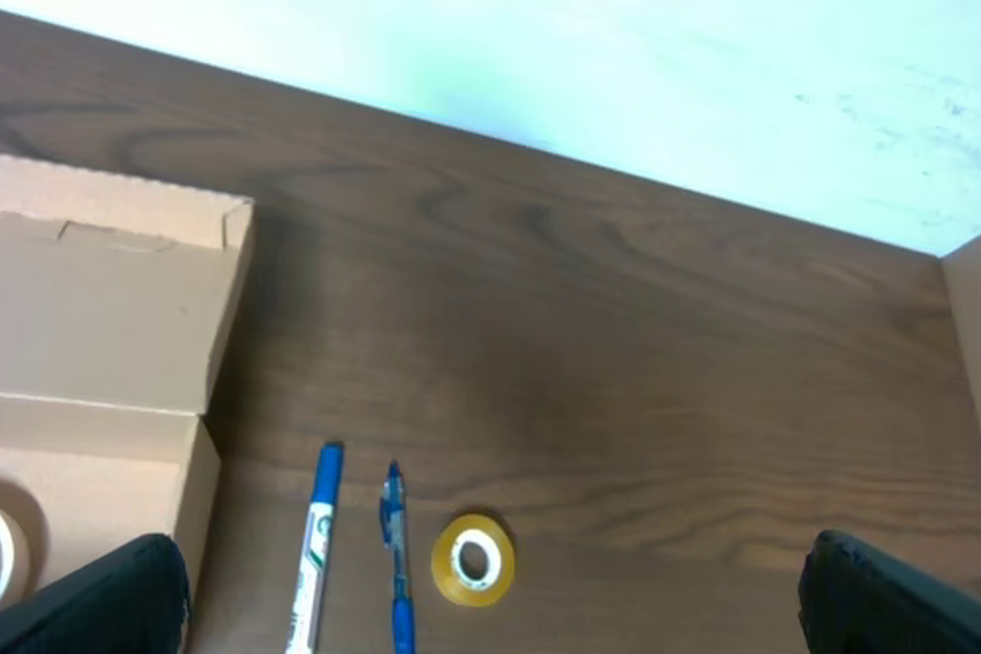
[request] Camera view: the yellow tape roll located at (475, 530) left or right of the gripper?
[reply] Confirmed: left.
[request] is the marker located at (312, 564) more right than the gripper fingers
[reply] Nope.
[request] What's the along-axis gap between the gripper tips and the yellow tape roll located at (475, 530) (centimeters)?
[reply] The yellow tape roll located at (475, 530): 26.9 centimeters.
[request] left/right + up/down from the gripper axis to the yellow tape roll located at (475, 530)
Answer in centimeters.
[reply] Go 1.1 centimeters left and 21.7 centimeters down.
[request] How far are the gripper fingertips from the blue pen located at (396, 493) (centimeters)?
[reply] I estimate 35.5 centimeters.
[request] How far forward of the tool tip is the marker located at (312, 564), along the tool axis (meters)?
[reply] Around 0.235 meters forward.
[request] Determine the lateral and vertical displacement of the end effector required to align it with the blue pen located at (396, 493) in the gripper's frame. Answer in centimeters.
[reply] It's 6.5 centimeters left and 19.9 centimeters down.
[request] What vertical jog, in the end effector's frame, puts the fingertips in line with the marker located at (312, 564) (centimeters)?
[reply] Shift 21.5 centimeters down.
